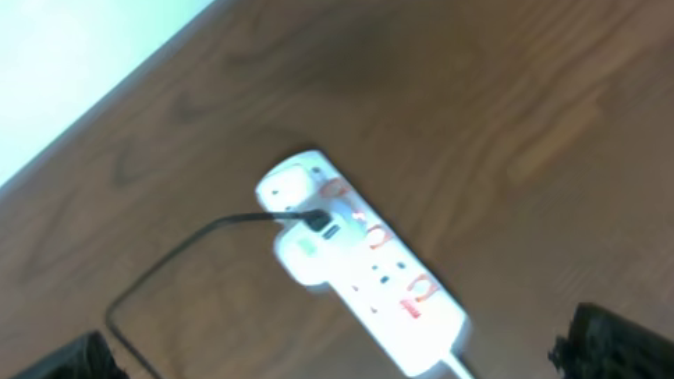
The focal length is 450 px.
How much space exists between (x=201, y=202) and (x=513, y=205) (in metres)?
0.286

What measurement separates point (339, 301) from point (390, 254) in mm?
63

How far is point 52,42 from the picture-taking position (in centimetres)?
40.5

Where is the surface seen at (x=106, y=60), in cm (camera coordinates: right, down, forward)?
(-23.7, -13.3, 45.8)

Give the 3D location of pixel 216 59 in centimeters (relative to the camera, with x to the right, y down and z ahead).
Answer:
(-12.7, -13.7, 47.3)

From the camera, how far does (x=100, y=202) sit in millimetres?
459

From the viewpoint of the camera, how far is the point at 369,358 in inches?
14.78

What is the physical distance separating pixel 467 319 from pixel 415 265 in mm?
61

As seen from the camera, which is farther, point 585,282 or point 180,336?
point 180,336

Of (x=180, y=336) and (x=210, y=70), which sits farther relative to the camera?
(x=210, y=70)

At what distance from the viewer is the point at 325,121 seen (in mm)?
434

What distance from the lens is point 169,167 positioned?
45.4 centimetres

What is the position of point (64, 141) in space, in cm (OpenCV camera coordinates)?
(-29.9, -5.3, 48.6)

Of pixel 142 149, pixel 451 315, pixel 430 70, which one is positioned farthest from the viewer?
pixel 142 149

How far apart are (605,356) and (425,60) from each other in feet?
1.258

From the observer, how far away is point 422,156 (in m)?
0.412

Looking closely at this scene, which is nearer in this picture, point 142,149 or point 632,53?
point 632,53

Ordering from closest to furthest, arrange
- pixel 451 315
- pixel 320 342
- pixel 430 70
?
pixel 451 315 < pixel 320 342 < pixel 430 70

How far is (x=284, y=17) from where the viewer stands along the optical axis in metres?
0.471

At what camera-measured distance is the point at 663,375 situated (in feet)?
0.226

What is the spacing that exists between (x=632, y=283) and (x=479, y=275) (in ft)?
0.374

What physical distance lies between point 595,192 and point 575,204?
18 mm

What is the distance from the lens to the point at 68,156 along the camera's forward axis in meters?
0.480
